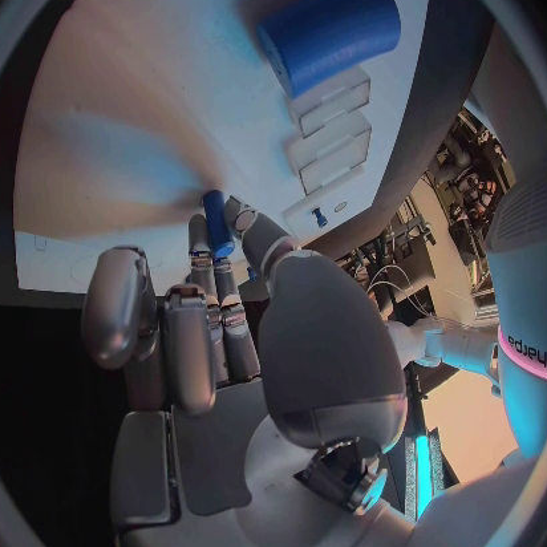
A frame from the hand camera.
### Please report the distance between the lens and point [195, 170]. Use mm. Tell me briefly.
I'd say 110 mm.

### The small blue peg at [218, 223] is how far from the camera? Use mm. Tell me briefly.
I'd estimate 116 mm.

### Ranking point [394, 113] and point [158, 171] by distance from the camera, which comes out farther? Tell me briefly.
Point [394, 113] is farther.

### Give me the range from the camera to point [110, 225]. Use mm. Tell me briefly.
The camera is 103 mm from point [110, 225].

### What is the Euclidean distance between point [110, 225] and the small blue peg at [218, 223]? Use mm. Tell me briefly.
Roughly 91 mm in a straight line.

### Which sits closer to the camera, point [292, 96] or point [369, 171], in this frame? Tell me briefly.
Pretty sure it's point [292, 96].

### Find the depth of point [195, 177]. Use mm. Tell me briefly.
Around 115 mm.

